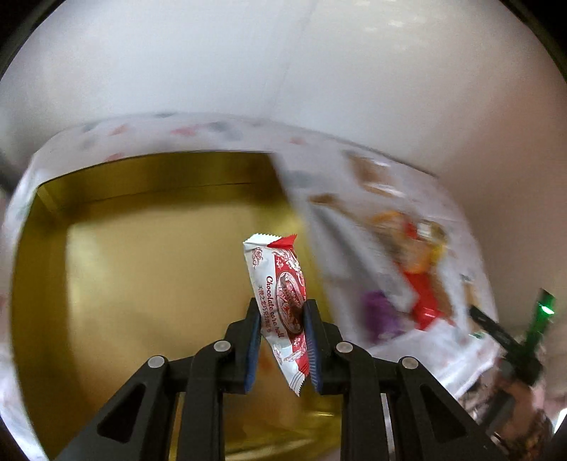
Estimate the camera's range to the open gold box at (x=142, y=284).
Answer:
16.2 centimetres.
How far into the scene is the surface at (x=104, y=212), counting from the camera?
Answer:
17.1 centimetres.
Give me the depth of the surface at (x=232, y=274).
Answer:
19.4 centimetres.
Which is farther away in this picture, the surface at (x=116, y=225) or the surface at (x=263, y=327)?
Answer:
The surface at (x=116, y=225).
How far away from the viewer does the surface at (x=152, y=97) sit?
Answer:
22.4 centimetres.
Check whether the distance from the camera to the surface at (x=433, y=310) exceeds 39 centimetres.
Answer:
No.
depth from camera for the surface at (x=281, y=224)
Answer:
22.0 centimetres.
